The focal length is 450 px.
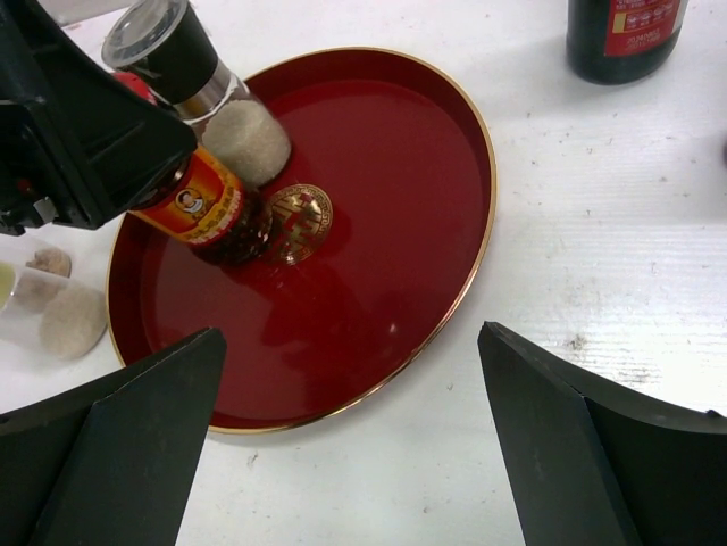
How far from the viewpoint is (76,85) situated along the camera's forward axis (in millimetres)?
184

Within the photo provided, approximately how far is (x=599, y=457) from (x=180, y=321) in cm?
31.4

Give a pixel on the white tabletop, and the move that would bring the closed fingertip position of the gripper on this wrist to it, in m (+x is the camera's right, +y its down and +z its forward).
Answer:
(635, 283), offset (0.149, -0.016, 0.087)

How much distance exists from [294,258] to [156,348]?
124 mm

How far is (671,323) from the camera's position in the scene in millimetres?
223

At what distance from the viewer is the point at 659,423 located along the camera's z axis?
6.4cm

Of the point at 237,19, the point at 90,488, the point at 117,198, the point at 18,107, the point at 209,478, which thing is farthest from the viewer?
the point at 237,19

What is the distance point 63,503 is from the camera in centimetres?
7.0

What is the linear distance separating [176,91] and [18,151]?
13.0 cm

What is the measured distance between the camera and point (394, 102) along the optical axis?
34.4 centimetres

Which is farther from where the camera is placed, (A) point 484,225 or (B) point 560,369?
(A) point 484,225

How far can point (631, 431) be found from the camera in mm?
63

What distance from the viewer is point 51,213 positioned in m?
0.177

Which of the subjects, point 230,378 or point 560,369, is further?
point 230,378

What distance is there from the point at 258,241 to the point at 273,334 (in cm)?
6.6

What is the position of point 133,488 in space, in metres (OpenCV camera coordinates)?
(-0.048, 0.043, 0.091)

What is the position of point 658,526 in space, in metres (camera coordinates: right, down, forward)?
(0.041, 0.035, 0.062)

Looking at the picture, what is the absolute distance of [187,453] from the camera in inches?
4.62
